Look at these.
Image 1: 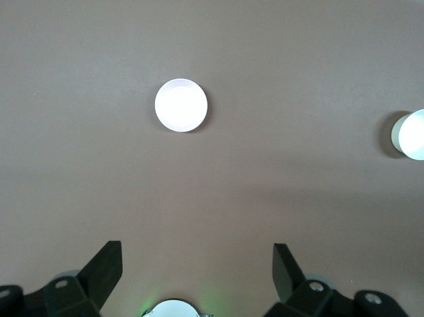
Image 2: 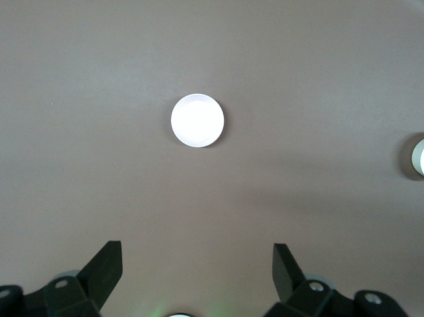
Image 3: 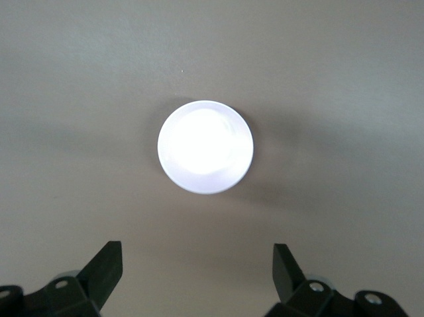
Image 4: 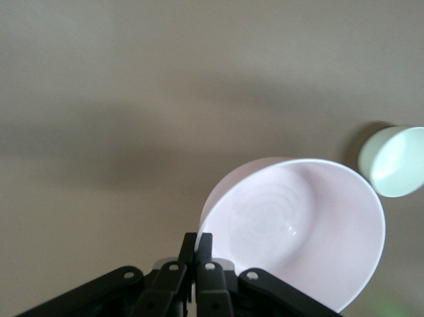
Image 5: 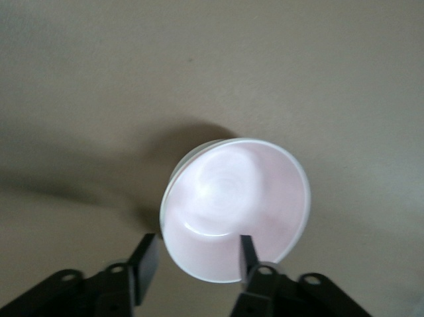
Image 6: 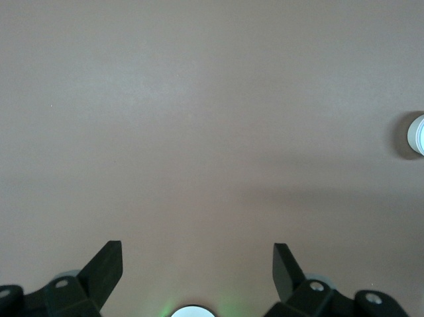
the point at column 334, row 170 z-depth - 25.3 inches.
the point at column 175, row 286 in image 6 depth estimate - 27.6 inches.
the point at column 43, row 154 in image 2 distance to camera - 25.4 inches.
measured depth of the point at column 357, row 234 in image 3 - 15.6 inches.
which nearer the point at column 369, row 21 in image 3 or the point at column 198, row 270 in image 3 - The point at column 369, row 21 in image 3.
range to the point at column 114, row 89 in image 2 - 24.3 inches.
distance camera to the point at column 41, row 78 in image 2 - 24.3 inches.
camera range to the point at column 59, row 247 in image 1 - 27.1 inches.
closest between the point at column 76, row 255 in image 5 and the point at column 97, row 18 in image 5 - The point at column 97, row 18 in image 5.
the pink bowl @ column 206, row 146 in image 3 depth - 13.6 inches.
